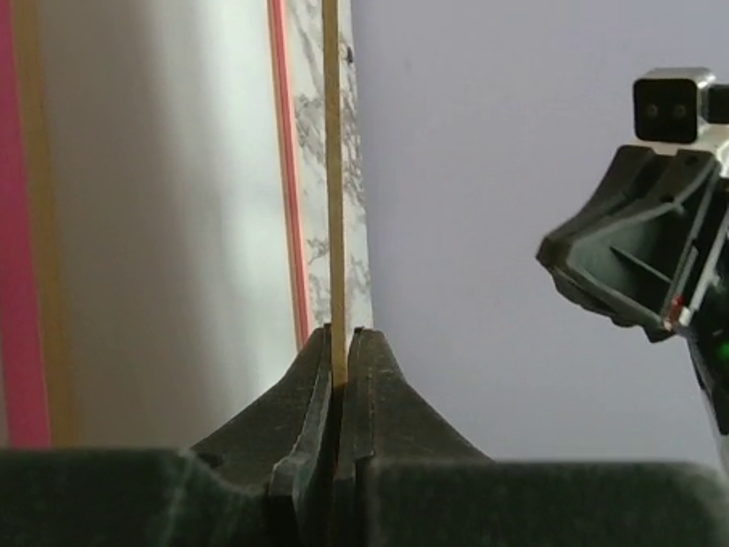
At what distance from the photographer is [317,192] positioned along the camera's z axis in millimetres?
696

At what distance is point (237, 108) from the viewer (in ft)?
1.64

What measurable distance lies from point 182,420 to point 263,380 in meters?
0.13

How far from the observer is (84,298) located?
1.014 feet

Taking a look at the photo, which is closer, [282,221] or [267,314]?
[267,314]

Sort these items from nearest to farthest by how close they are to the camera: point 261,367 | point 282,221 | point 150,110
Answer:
point 150,110
point 261,367
point 282,221

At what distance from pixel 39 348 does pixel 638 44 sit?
2.673 feet

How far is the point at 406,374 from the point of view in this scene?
35.52 inches

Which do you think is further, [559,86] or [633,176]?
[559,86]

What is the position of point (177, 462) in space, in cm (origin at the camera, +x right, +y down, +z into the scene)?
(-1.0, 1.0, 3.4)

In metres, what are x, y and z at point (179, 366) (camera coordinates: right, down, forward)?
(-0.114, 0.057, 0.391)

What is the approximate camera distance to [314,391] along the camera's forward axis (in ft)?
0.33

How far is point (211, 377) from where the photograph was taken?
1.407 feet

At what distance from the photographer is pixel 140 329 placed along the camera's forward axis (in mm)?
355

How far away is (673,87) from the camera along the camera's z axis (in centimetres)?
36.8

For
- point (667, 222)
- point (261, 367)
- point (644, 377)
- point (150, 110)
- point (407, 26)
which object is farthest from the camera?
point (407, 26)

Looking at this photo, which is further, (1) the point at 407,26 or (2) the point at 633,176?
(1) the point at 407,26

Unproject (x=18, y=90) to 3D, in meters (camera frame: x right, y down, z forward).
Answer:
(-0.142, -0.075, 0.259)

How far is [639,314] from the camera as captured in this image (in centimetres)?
32.7

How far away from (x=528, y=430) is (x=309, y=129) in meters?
0.51

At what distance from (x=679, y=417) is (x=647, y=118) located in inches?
22.25

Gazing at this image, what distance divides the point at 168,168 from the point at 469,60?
1.956 feet

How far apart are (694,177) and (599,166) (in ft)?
1.73
